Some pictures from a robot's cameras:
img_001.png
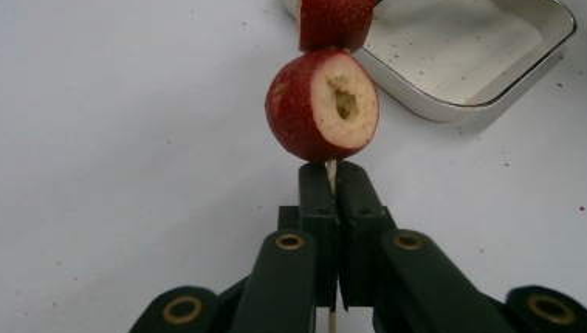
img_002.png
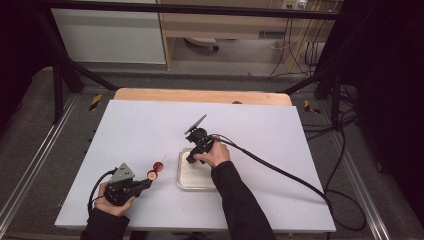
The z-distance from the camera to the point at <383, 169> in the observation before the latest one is 153 millimetres.
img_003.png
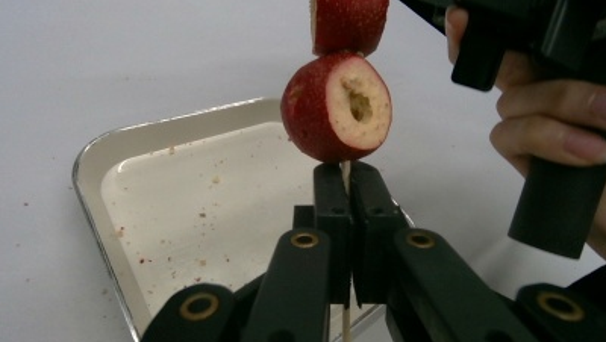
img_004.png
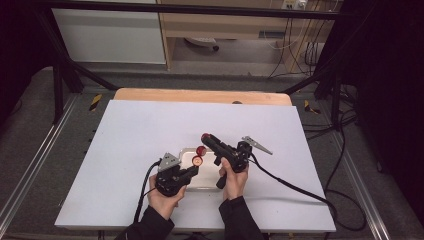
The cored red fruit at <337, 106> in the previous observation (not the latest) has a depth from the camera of 82 millimetres.
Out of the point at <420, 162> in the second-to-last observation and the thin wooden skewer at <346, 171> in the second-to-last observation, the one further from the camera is the point at <420, 162> in the second-to-last observation.
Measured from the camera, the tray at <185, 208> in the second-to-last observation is 179 millimetres away.
